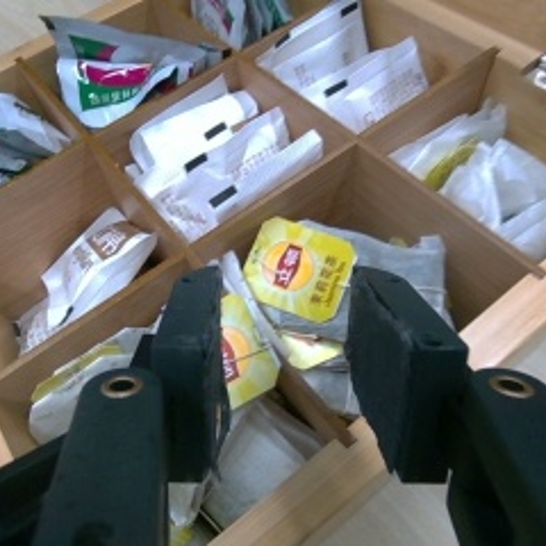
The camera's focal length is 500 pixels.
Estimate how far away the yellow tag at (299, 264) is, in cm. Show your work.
Real size ≈ 2.6 cm
Edges: (284, 308), (312, 231)
Apparent size = √((312 - 284)² + (308 - 231)²) = 82 px
Depth = focal length × real size / apparent size = 500 × 2.6 / 82 = 15.9 cm
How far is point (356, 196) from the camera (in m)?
0.183
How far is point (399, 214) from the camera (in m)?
0.167
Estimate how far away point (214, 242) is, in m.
0.152
